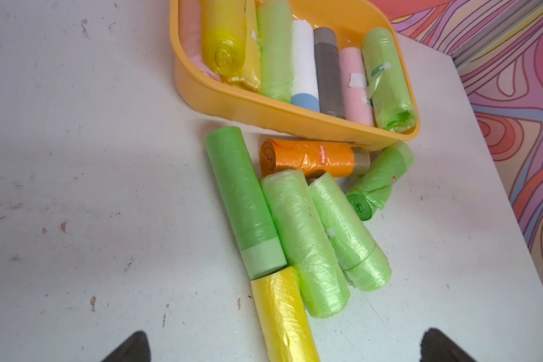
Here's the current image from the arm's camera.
How far is the boxed green roll @ column 255, row 233 from the slim green roll @ column 309, row 251?
=> 58 millimeters
Determine whether the boxed green roll @ column 255, row 233 is narrower than 62 millimeters.
=> yes
Is the slim green roll @ column 309, row 251's width bigger than 100 millimeters?
=> no
Looking at this picture, how long is the boxed green roll @ column 255, row 233?
=> 144 millimeters
Checking: how far is the slim green roll @ column 309, row 251 from my camera right now?
=> 276 millimeters
What's the z-distance of the boxed green roll @ column 255, row 233 from the camera?
=> 267 millimeters
